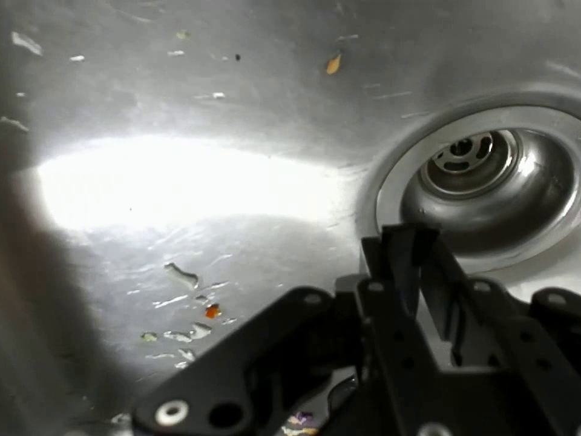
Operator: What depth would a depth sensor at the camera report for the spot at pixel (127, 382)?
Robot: 0.318 m
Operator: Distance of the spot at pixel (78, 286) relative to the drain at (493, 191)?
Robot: 0.215 m
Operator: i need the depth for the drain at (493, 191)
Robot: 0.198 m
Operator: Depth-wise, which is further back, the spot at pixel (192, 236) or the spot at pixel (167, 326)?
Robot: the spot at pixel (167, 326)
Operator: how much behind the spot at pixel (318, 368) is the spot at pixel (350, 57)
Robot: 0.030 m
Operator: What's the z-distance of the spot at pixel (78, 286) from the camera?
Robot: 0.243 m
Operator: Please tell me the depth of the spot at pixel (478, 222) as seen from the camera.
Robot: 0.209 m
